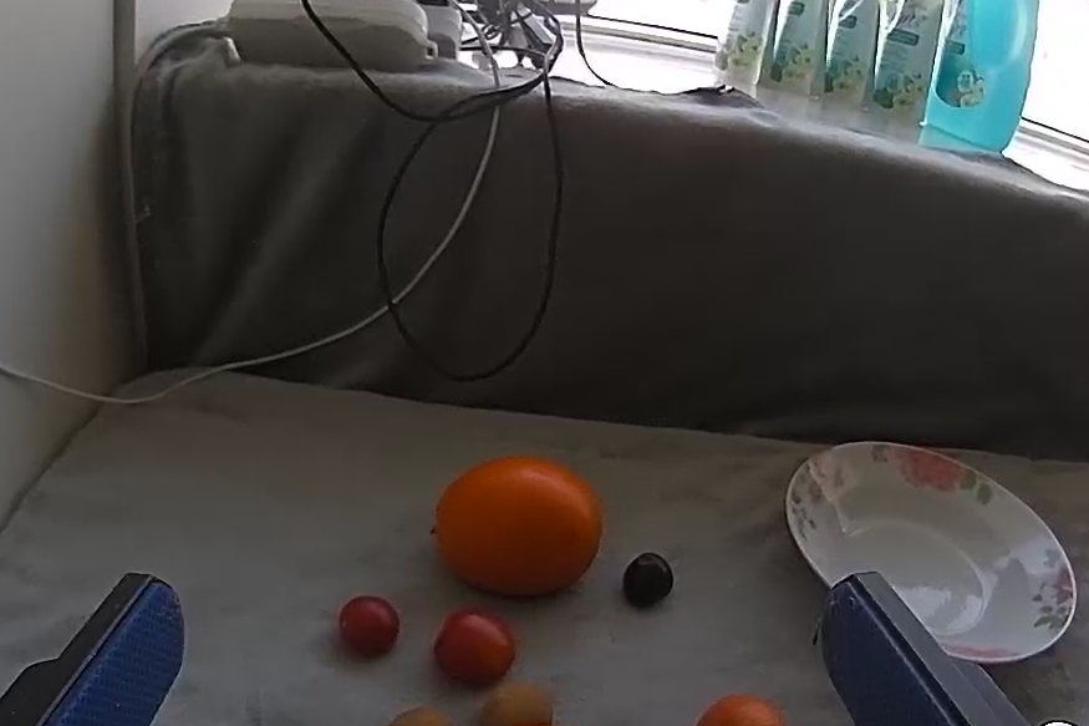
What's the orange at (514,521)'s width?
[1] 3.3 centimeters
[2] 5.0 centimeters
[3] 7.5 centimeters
[3]
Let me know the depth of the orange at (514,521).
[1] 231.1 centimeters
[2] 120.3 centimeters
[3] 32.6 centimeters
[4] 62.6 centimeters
[3]
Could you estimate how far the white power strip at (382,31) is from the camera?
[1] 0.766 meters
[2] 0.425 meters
[2]
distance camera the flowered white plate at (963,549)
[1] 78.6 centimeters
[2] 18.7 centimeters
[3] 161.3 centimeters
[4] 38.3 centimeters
[4]
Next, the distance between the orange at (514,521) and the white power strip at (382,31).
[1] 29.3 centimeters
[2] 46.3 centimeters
[1]
